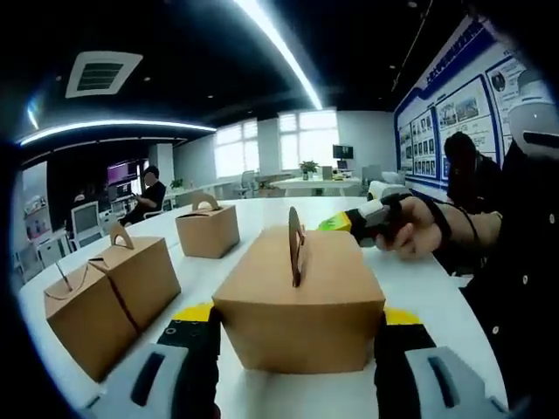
What distance separates the white bench at [419, 288] from pixel [203, 112]? Answer in meters. Reply in plain English.
The white bench at [419, 288] and pixel [203, 112] sit about 4.94 meters from each other.
what is distance of pixel [309, 359] to the camera
Answer in meters. Reply in plain English.
Pixel [309, 359] has a depth from the camera of 0.10 meters.
Check if pixel [317, 147] is closer to camera than pixel [414, 284].
No
Which is the closer of the two, pixel [214, 188] or the white bench at [419, 288]? Reply in plain English.
Comparing pixel [214, 188] and the white bench at [419, 288], the smaller distance from the camera belongs to the white bench at [419, 288].
Would you say pixel [410, 256] is behind pixel [274, 130], depth-wise, from the camera's view?
No
Judging from the image, how far is pixel [309, 359] from pixel [214, 188]? Answer in meters. Reply in plain English.
Between pixel [309, 359] and pixel [214, 188], the distance is 4.86 meters.
Pixel [414, 284] to pixel [410, 256], how far? Answer in meters. Reply in plain English.
Taking depth into account, pixel [414, 284] and pixel [410, 256] are 0.05 meters apart.
